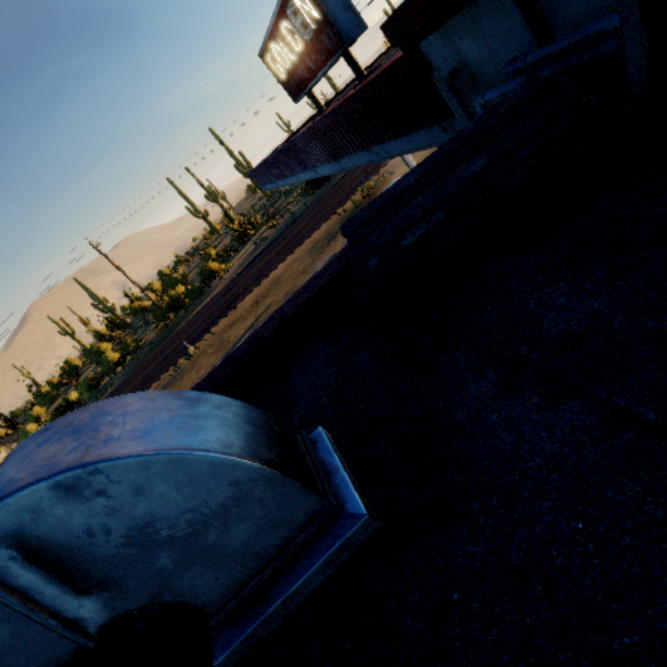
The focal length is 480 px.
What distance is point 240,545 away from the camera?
1.20 m

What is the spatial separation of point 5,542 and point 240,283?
28.9 metres

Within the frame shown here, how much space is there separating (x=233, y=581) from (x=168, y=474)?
0.34 metres

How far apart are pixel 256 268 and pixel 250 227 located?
17.7 m

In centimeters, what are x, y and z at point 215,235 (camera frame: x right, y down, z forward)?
(-1713, -1427, 6962)

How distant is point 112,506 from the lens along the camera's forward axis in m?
1.09

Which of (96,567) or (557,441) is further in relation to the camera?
(96,567)

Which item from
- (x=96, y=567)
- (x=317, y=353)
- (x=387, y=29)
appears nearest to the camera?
(x=96, y=567)

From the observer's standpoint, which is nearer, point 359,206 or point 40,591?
point 40,591

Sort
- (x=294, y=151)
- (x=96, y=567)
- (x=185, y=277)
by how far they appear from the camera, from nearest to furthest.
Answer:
(x=96, y=567) → (x=294, y=151) → (x=185, y=277)

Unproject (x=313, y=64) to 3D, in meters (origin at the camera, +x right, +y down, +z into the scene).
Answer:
(-0.44, -6.00, 10.51)

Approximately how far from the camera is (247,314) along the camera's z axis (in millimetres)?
22499

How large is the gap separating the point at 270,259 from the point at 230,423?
90.5 feet

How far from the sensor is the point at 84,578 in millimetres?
1116

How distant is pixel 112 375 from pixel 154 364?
11.3 metres

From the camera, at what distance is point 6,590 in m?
1.07

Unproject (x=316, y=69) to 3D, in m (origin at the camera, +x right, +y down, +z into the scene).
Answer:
(-0.38, -5.93, 10.57)

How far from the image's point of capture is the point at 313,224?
88.8ft

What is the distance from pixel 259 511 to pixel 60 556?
44 centimetres

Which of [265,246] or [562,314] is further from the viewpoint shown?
[265,246]

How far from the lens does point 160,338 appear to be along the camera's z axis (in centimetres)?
3568

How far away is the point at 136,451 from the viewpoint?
1089 mm

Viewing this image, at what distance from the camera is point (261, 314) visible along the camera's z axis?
824 inches
